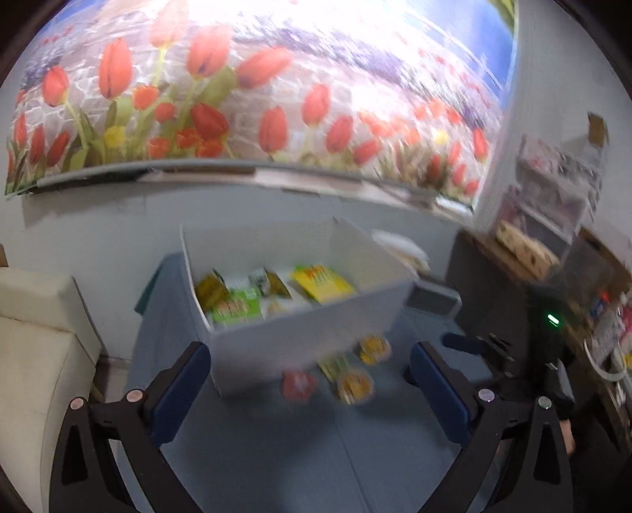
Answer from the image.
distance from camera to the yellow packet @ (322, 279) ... 0.415 m.
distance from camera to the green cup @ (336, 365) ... 0.294 m.
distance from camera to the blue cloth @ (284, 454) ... 0.200 m.
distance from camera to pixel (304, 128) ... 0.434 m.
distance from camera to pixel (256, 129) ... 0.406 m.
